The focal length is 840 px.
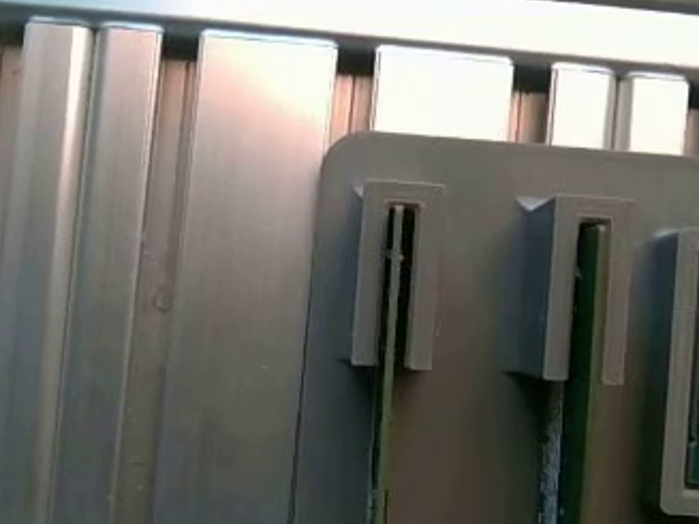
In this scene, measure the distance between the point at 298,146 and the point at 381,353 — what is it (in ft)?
0.18

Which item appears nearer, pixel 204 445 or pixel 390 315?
pixel 390 315

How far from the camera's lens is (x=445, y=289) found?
18.2 cm

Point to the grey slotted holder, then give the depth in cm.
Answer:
[473, 514], 17.7 cm

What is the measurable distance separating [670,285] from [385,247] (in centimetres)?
6.1

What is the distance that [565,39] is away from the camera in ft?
0.64

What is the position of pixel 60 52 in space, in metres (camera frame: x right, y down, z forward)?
(-0.065, -0.047, 0.191)

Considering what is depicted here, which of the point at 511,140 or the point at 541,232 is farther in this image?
the point at 511,140

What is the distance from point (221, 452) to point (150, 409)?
18mm

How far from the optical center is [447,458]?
0.585 ft

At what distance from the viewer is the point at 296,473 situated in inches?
7.14

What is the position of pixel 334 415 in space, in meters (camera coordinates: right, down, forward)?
(-0.003, 0.034, 0.182)

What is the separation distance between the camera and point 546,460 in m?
0.17

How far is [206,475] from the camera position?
0.600 ft

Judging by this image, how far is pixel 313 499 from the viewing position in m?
0.18

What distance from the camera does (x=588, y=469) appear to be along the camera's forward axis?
0.512ft

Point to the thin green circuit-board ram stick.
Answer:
(377, 471)

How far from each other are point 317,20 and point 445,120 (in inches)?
1.45
